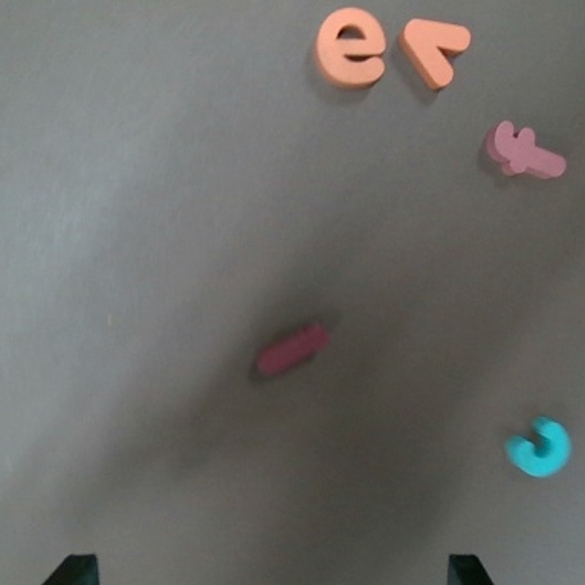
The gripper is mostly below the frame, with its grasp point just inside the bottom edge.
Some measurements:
Relative to my gripper, is the orange letter at x=349, y=61 on the left or the right?
Answer:
Right, judging by the image.
Would the hand remain short of the orange letter at x=349, y=61 following a 1 inch forward move along its axis? Answer yes or no.
Answer:
yes
